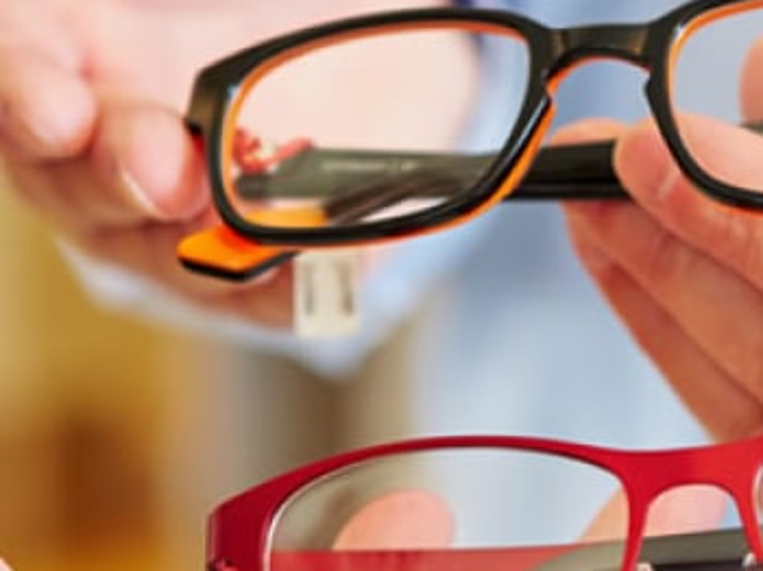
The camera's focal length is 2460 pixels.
range offset pixel (373, 59) behind the eyeglass lens at (439, 561) (inches) = 5
distance from the eyeglass nose bridge at (600, 44) to the eyeglass lens at (439, 561) (inches) = 4
the eyeglass nose bridge at (600, 44) depth (from camera) (inches) = 16
pixel (184, 149) depth (from camera) (inches) = 18
pixel (262, 173) z-depth (inches) = 18
lens-to-pixel (245, 155) distance (inches) = 18
